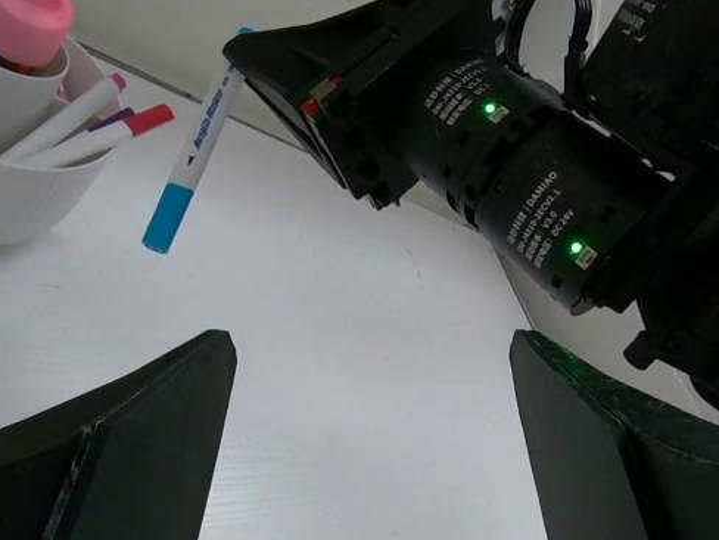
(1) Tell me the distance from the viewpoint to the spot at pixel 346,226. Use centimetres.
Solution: 69.8
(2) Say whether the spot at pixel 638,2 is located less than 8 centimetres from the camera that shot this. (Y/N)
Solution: N
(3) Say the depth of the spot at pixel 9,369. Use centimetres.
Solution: 34.2
